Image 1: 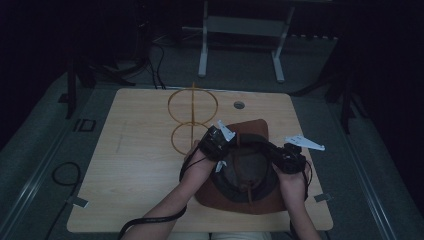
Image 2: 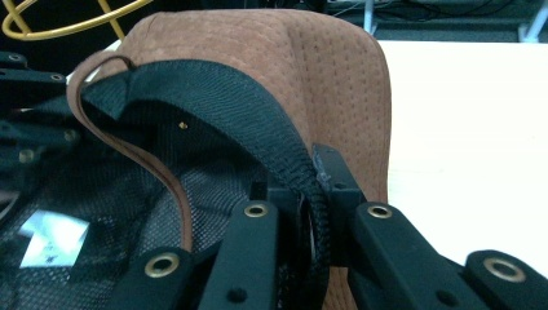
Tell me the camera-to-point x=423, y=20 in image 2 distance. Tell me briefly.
Estimated at 165.0 cm.

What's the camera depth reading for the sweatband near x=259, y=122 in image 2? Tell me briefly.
Roughly 9.0 cm from the viewpoint.

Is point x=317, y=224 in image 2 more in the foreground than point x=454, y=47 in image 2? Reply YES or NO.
YES

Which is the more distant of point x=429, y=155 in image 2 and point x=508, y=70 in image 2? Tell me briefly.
That would be point x=508, y=70 in image 2.

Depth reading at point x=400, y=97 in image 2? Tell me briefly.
Somewhere near 35.3 cm.

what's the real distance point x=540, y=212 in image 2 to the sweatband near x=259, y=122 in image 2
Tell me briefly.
It comes to 27.2 cm.

